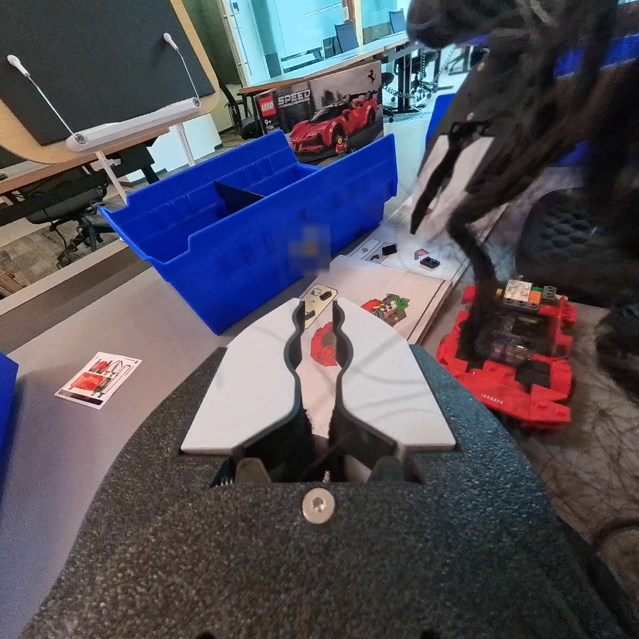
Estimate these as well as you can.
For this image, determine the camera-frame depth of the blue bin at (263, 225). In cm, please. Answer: 24.1 centimetres
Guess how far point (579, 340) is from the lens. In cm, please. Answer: 19.2 centimetres
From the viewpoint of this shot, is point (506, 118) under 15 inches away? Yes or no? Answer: yes
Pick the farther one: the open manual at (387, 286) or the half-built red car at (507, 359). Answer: the open manual
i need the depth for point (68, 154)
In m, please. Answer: 0.367 metres
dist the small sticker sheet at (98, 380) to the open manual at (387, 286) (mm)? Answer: 297 millimetres
